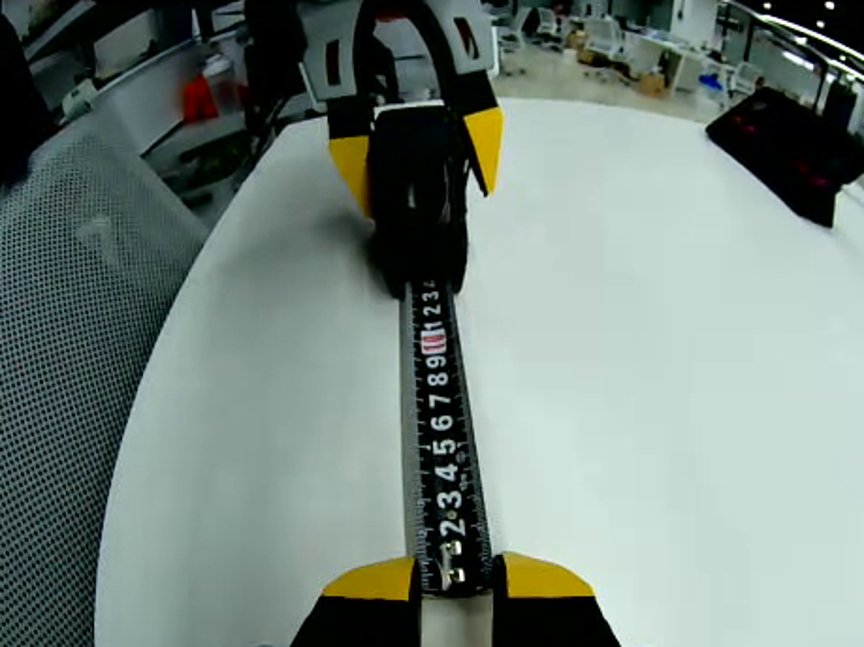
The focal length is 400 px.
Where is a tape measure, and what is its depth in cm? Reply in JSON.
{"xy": [447, 520], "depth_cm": 12.2}
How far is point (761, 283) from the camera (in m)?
0.206
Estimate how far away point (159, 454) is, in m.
0.146
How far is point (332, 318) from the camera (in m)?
0.193
